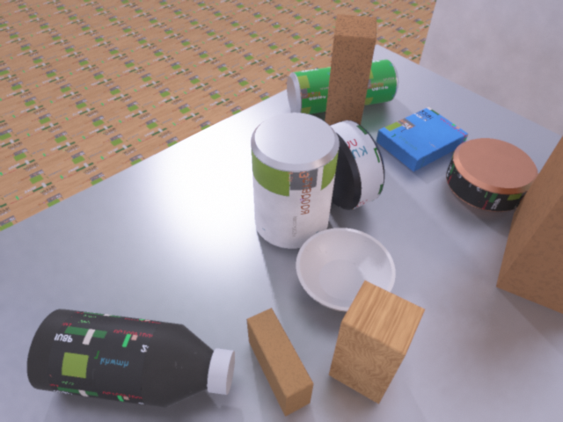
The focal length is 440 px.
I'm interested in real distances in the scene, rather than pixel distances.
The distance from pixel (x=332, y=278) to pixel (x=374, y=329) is 125 mm.
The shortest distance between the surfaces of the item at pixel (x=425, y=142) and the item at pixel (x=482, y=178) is 15 mm.
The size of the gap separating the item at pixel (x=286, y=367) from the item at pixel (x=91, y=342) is 17 mm.
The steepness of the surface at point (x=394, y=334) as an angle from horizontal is 0°.
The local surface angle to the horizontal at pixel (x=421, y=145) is 0°.
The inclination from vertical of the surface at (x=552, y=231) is 0°.
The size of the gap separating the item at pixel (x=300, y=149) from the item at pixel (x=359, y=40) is 63 mm.
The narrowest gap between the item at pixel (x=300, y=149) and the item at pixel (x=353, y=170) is 12 mm.
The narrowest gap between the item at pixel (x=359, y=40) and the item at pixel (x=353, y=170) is 10 mm.
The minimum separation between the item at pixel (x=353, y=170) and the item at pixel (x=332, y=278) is 27 mm.
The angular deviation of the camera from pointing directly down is 41°.
